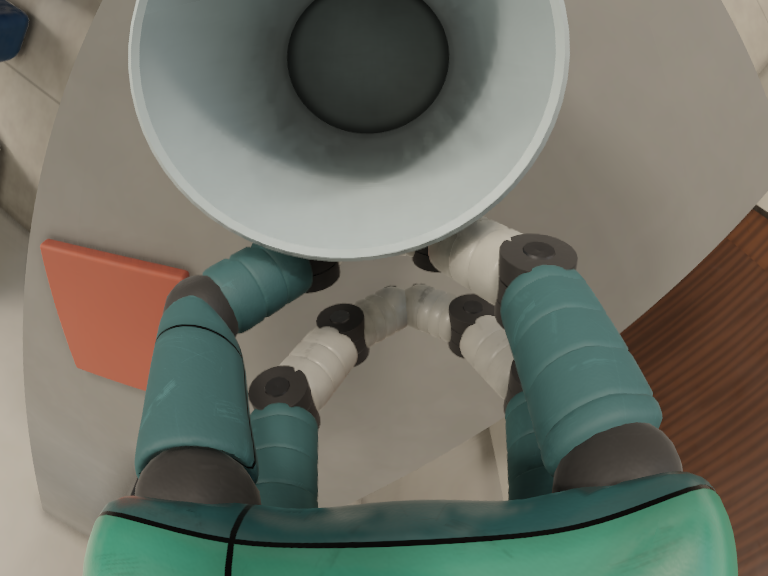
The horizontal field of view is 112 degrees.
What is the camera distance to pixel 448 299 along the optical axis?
132mm

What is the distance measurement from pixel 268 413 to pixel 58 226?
24.5 cm

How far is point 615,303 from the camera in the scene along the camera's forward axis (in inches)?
9.50

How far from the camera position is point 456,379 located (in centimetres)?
28.1

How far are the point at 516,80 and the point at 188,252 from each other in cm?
21.1

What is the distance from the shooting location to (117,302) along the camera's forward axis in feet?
0.76

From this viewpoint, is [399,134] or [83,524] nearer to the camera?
[399,134]

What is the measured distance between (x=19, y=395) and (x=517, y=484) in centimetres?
137.2

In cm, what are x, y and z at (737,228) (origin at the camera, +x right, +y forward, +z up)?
(90.7, 70.8, 15.3)

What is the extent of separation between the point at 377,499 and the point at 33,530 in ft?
4.03

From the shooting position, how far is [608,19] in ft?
0.47

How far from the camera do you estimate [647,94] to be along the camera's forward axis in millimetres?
163

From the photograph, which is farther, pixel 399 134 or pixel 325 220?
pixel 399 134

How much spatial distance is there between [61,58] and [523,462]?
146.7 cm

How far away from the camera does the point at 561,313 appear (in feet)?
0.20

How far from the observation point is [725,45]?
0.14m

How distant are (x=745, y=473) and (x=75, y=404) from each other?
1.04 m

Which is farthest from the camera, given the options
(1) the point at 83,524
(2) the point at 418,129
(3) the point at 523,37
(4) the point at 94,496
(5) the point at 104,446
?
(1) the point at 83,524

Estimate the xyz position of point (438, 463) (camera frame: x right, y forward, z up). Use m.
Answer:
(0.191, 1.272, -0.615)

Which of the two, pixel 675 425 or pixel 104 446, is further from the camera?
pixel 675 425

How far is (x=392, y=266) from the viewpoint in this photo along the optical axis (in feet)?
0.75

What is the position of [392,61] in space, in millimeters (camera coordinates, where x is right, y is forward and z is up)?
(4, 156, 102)

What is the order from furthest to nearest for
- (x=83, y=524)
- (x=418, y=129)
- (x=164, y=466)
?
(x=83, y=524) → (x=418, y=129) → (x=164, y=466)
